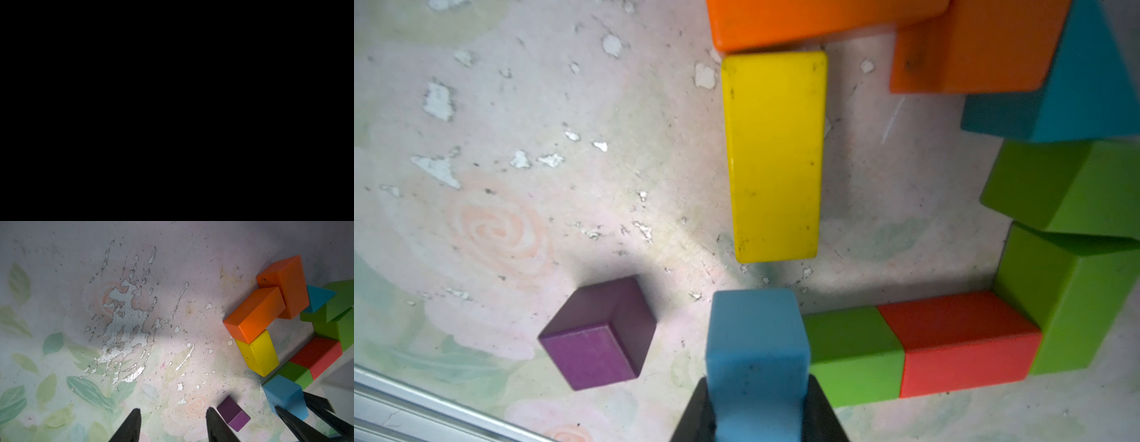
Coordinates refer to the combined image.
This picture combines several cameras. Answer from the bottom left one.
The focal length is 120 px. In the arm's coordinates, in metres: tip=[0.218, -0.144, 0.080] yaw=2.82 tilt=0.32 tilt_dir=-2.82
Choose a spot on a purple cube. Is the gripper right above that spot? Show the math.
Purple cube: at (233, 414)
Going straight down, the gripper lands at: (160, 364)
Error right in the image ≈ 0.096 m
Error up in the image ≈ -0.073 m
Image right, in the arm's axes = (cos(yaw), sin(yaw)) = (cos(2.82), sin(2.82)) = (-0.949, 0.316)
Image up, in the arm's axes = (-sin(yaw), cos(yaw)) = (-0.316, -0.949)
Move = error right · image right + error up · image up = 0.096 · (-0.949, 0.316) + (-0.073) · (-0.316, -0.949) = (-0.068, 0.100) m
Target = tip + move = (0.218, -0.144) + (-0.068, 0.100) = (0.150, -0.044) m
Distance to move = √((-0.068)² + 0.100²) = 0.121 m
Lined up (within 0.02 m)? 0.121 ≥ 0.02, so no
